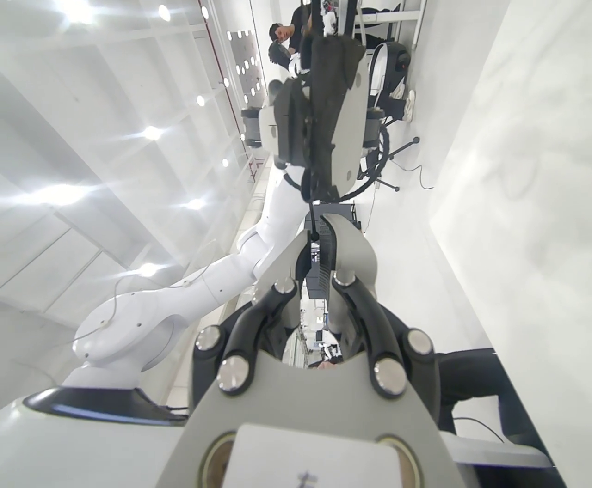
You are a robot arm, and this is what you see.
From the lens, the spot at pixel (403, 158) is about eight feet away.
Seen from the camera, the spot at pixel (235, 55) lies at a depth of sixteen feet.
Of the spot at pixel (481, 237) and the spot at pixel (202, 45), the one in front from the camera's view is the spot at pixel (481, 237).
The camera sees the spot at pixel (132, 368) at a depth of one foot.
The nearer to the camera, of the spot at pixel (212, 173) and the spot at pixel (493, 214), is the spot at pixel (493, 214).
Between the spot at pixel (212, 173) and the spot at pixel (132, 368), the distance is seventeen feet.
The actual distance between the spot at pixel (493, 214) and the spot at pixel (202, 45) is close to twenty-two feet.
